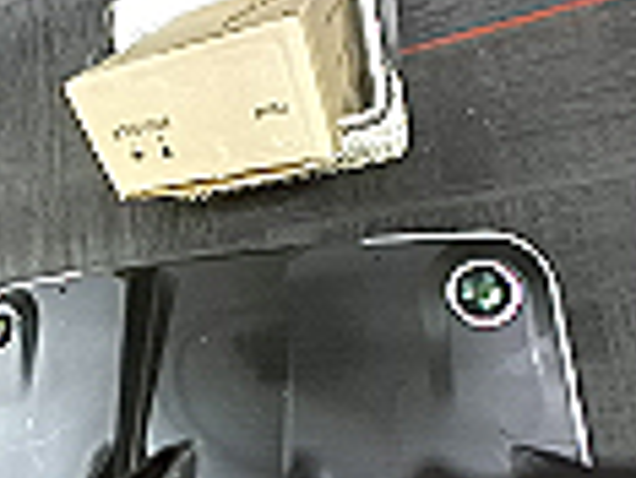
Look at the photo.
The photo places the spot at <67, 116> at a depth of 91.1 cm.
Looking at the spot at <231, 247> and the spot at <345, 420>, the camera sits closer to the spot at <345, 420>.
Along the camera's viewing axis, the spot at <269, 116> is 46.0 cm out.
